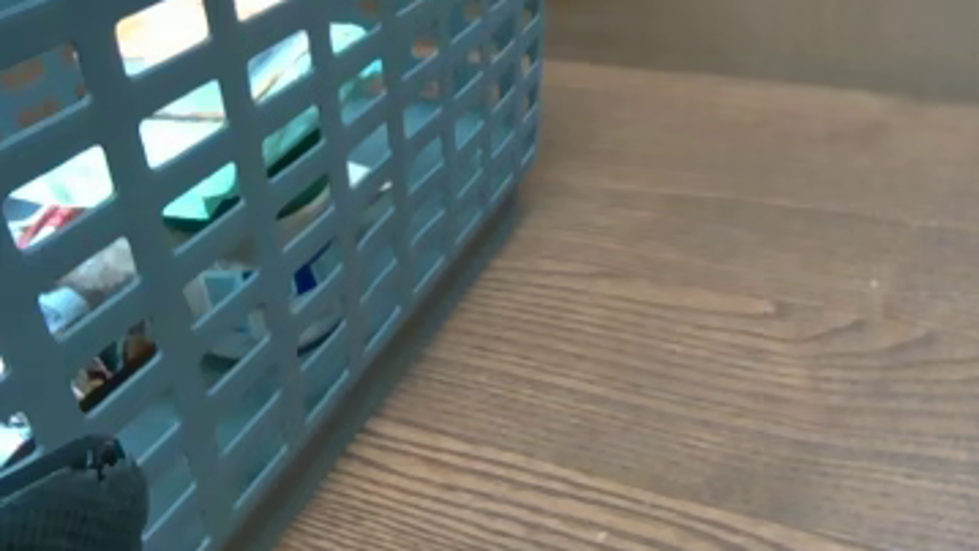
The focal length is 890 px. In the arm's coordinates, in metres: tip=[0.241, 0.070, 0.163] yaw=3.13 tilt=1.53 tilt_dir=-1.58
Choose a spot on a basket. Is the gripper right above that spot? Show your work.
Basket: at (129, 145)
Spot straight below the gripper: below the picture
Gap right in the picture ~ -0.103 m
Gap up in the picture ~ 0.107 m
Picture right, in the arm's axes = (cos(yaw), sin(yaw)) = (cos(3.13), sin(3.13)) = (-1.000, 0.012)
Picture up, in the arm's axes = (-sin(yaw), cos(yaw)) = (-0.012, -1.000)
Move = gap right * picture right + gap up * picture up = -0.103 * (-1.000, 0.012) + 0.107 * (-0.012, -1.000) = (0.102, -0.108) m
Goal = tip + move = (0.241, 0.070) + (0.102, -0.108) = (0.343, -0.038) m
Distance to move = sqrt(0.102**2 + (-0.108)**2) = 0.149 m
Lined up (within 0.02 m)? 0.149 >= 0.02, so no
